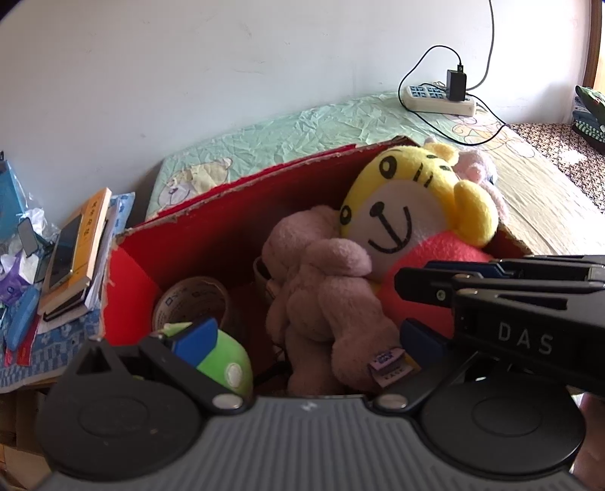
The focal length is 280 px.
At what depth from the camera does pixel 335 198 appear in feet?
0.87

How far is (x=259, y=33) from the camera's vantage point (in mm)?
446

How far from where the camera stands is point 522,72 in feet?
2.04

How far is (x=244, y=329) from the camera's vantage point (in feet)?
0.82

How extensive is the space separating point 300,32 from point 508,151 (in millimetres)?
491

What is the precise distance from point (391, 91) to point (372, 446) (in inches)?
29.86

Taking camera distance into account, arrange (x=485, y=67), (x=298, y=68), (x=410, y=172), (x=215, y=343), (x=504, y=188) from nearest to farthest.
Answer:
(x=215, y=343) < (x=410, y=172) < (x=504, y=188) < (x=298, y=68) < (x=485, y=67)

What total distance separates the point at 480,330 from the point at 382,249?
0.384ft

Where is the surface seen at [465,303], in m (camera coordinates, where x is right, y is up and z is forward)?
(0.050, -0.017, 0.081)

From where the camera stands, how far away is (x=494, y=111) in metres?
0.73

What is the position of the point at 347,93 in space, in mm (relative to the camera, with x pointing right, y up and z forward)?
(86, 385, 608)

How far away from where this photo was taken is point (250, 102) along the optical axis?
561 mm

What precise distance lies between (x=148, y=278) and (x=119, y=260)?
0.05 meters

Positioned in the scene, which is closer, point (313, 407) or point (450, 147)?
point (313, 407)

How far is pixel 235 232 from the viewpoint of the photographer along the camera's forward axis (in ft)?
0.84

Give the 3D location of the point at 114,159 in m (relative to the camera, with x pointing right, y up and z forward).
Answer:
(-0.482, 0.223, 0.535)

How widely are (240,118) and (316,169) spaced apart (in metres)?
0.45

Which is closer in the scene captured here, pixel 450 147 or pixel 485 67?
pixel 450 147

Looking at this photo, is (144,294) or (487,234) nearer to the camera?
(487,234)

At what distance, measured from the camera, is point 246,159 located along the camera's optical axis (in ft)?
1.64

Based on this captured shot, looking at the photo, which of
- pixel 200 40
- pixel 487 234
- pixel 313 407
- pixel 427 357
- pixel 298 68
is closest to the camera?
pixel 313 407

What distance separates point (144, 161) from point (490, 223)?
699 mm

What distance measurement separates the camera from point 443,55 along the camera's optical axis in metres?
0.56
